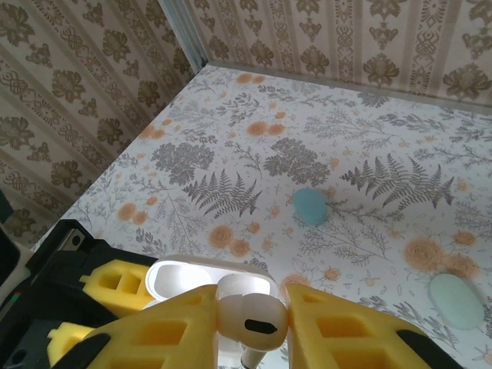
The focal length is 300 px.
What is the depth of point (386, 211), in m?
0.435
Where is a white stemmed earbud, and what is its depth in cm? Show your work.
Pixel: (254, 319)
Opposite edges: (234, 295), (273, 349)
Apparent size = √((273 - 234)² + (349 - 295)²) = 67 px
Actual size ≈ 1.7 cm
Depth = focal length × actual size / apparent size = 300 × 1.7 / 67 = 7.6 cm
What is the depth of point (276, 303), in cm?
8.5
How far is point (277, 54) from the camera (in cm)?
69.7
